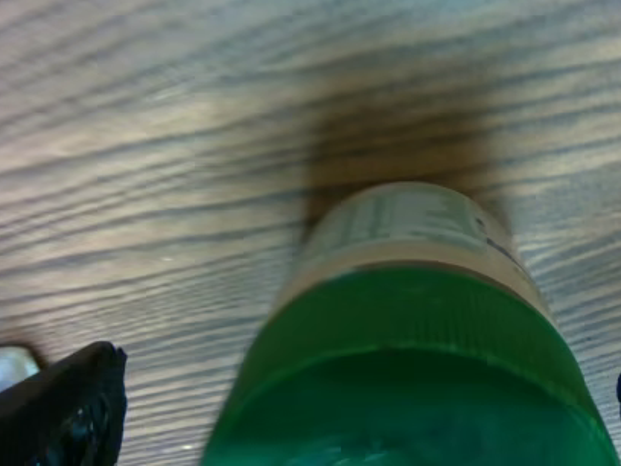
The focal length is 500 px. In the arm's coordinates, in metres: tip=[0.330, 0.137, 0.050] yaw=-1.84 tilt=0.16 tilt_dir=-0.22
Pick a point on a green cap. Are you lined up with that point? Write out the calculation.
Green cap: pixel (413, 361)
Spot straight below the gripper: (387, 252)
Offset right in the picture ~ 0.004 m
Offset up in the picture ~ 0.019 m, ignoring height (the point only appears below the landing spot because of the viewpoint)
Picture right, in the arm's axes = (cos(yaw), sin(yaw)) = (cos(-1.84), sin(-1.84)) = (-0.266, -0.964)
Picture up, in the arm's axes = (-sin(yaw), cos(yaw)) = (0.964, -0.266)
Move = offset right * picture right + offset up * picture up = 0.004 * (-0.266, -0.964) + 0.019 * (0.964, -0.266) = (0.017, -0.009) m
Target = tip + move = (0.330, 0.137) + (0.017, -0.009) = (0.347, 0.128) m
Distance to move = sqrt(0.017**2 + (-0.009)**2) = 0.019 m
Lined up (within 0.02 m)? 0.019 < 0.02, so yes
